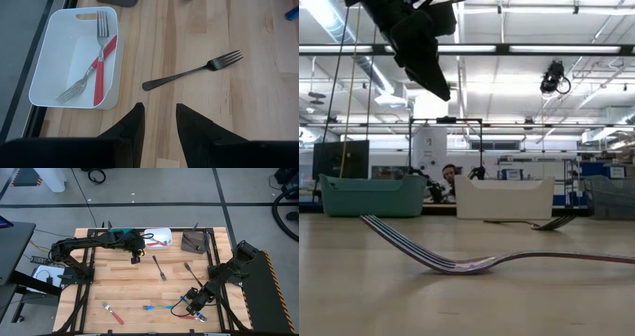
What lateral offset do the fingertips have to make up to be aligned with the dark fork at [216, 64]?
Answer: 12.3cm to the right
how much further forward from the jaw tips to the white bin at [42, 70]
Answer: approx. 17.4cm
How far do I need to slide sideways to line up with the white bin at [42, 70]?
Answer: 21.2cm to the left
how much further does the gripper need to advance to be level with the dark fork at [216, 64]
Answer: approx. 20.8cm
